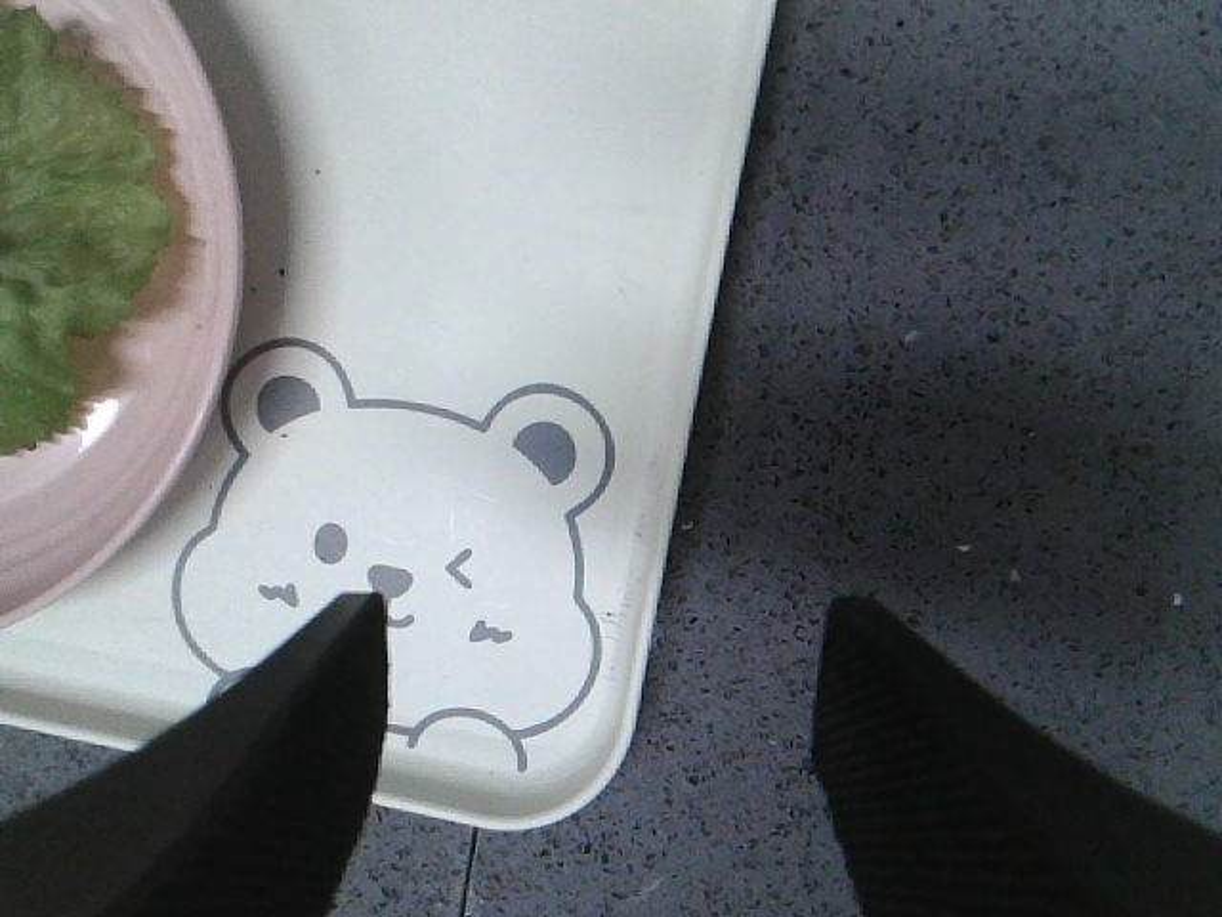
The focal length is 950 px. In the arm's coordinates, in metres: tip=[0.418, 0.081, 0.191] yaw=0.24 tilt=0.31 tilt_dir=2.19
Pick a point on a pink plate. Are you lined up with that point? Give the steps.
Pink plate: pixel (79, 495)
Where the gripper would land: (654, 517)
Error right in the image ~ -0.153 m
Error up in the image ~ -0.001 m
Image right, in the arm's axes = (cos(yaw), sin(yaw)) = (cos(0.24), sin(0.24)) = (0.971, 0.238)
Image up, in the arm's axes = (-sin(yaw), cos(yaw)) = (-0.238, 0.971)
Move = error right * image right + error up * image up = -0.153 * (0.971, 0.238) + (-0.001) * (-0.238, 0.971) = (-0.148, -0.037) m
Goal = tip + move = (0.418, 0.081) + (-0.148, -0.037) = (0.270, 0.044) m
Distance to move = sqrt((-0.148)**2 + (-0.037)**2) = 0.153 m
Lined up (within 0.02 m)? 0.153 >= 0.02, so no
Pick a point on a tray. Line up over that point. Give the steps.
Tray: pixel (447, 430)
Where the gripper would land: (654, 517)
Error right in the image ~ -0.054 m
Error up in the image ~ 0.019 m
Image right, in the arm's axes = (cos(yaw), sin(yaw)) = (cos(0.24), sin(0.24)) = (0.971, 0.238)
Image up, in the arm's axes = (-sin(yaw), cos(yaw)) = (-0.238, 0.971)
Move = error right * image right + error up * image up = -0.054 * (0.971, 0.238) + 0.019 * (-0.238, 0.971) = (-0.057, 0.006) m
Goal = tip + move = (0.418, 0.081) + (-0.057, 0.006) = (0.361, 0.087) m
Distance to move = sqrt((-0.057)**2 + 0.006**2) = 0.057 m
Lined up already (within 0.02 m)? 0.057 >= 0.02, so no
